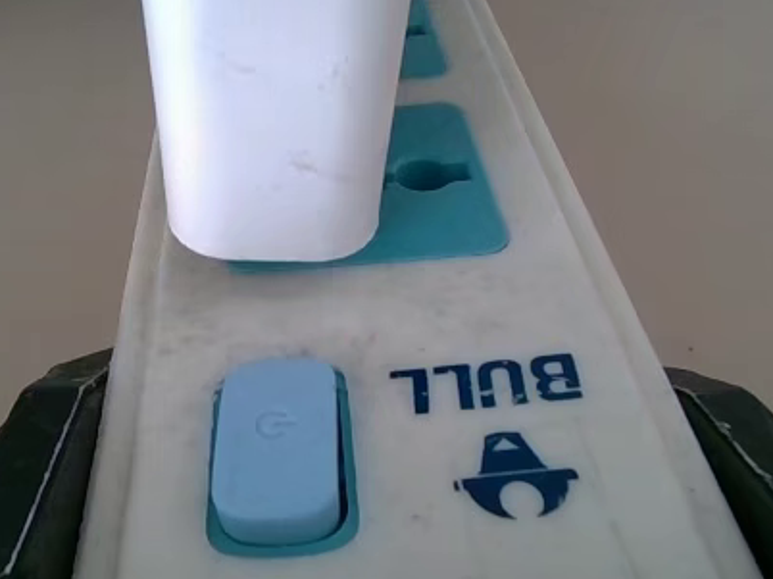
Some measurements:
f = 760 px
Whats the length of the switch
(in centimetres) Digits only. 1.8
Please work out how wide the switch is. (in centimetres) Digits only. 1.2
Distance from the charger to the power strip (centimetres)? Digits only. 3.9
